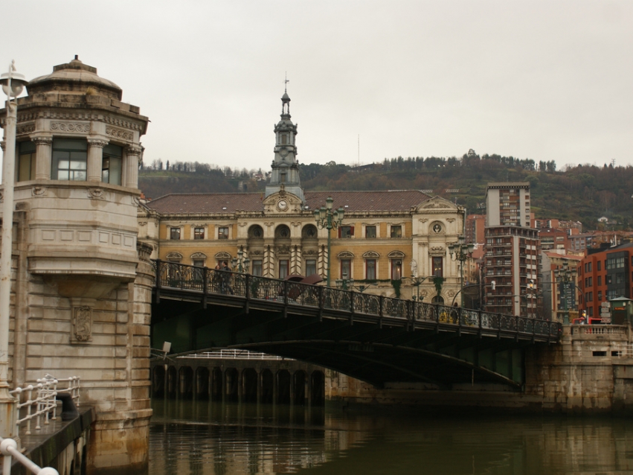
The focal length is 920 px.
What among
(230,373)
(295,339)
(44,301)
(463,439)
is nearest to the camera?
(44,301)

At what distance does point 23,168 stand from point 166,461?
16.0m

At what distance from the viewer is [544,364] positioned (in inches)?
2404

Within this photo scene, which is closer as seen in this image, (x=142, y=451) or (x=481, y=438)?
(x=142, y=451)

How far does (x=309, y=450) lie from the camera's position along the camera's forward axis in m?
41.9

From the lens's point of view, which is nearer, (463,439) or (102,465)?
(102,465)

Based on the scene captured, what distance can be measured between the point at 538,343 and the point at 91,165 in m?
42.9

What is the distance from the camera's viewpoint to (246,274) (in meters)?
33.0

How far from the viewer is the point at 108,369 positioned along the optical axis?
2465 cm

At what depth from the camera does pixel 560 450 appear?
4341cm

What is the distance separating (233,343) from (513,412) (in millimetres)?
30577

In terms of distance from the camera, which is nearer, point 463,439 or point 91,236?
point 91,236

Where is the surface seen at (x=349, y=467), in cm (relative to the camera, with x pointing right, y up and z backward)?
(134, -917, -3690)

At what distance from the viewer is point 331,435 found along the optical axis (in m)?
47.9

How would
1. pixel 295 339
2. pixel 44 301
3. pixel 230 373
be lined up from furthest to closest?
pixel 230 373 → pixel 295 339 → pixel 44 301

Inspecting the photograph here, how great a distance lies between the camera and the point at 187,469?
34.3 metres

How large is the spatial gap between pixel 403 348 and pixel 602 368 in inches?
745

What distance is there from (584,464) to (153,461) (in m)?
17.9

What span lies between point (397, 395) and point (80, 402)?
141 ft

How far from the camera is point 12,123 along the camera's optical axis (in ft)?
51.7

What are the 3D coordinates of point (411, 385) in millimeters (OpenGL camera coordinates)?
(6617, -10266, -64243)

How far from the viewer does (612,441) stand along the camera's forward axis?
47.0 metres

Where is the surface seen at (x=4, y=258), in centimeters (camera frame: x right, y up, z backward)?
(-524, -36, -1542)
